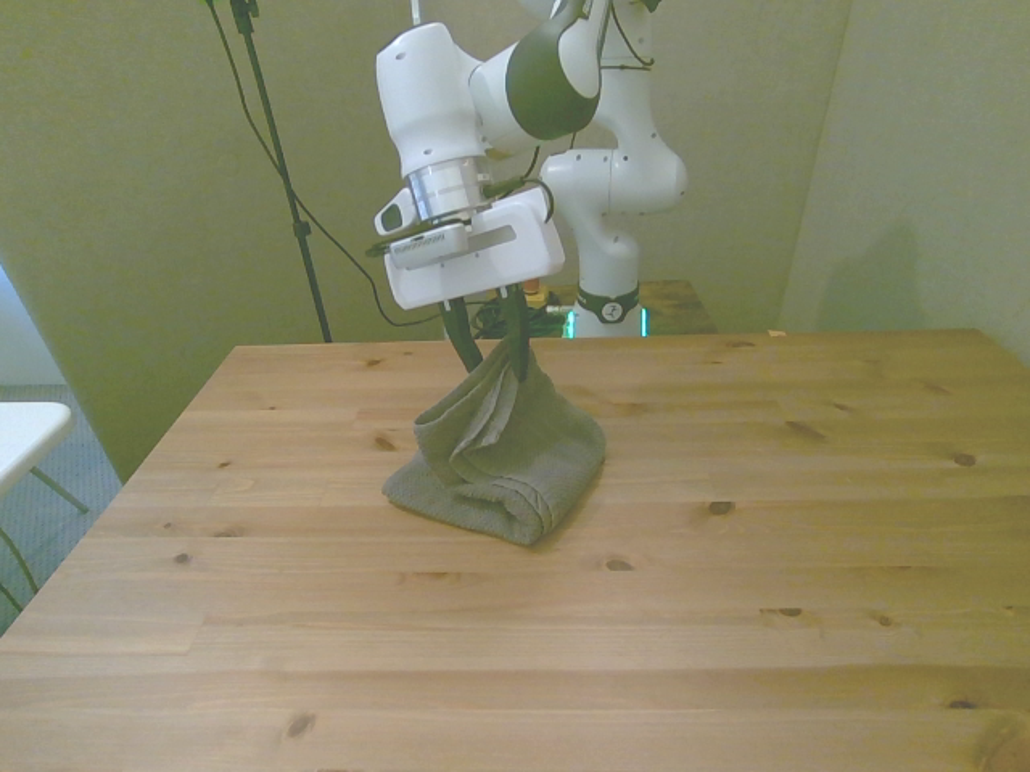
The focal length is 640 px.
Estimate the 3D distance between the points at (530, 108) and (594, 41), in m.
0.108
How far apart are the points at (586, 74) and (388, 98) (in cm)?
18.5
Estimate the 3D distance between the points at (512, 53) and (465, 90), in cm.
5.4
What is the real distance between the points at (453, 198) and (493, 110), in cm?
10.1
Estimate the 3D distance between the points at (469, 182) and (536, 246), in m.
0.092
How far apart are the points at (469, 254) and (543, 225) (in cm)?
8.1
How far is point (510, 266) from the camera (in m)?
0.608
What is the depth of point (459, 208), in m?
0.603
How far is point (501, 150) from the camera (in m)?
0.661
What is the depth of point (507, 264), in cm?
60.9
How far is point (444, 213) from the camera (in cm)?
60.3
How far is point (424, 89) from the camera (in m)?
0.579
